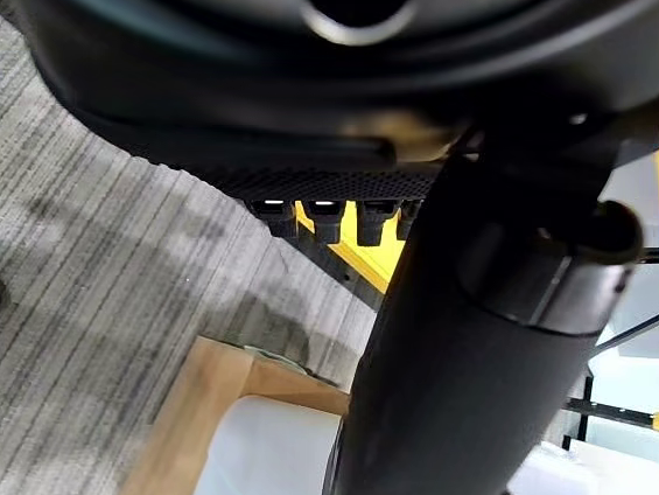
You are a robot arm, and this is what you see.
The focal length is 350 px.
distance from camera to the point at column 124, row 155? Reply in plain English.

It's about 20.0 inches away.

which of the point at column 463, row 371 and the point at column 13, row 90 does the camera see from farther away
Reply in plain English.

The point at column 13, row 90 is further.

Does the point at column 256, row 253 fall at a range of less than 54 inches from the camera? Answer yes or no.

Yes

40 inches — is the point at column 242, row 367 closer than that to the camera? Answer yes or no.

Yes

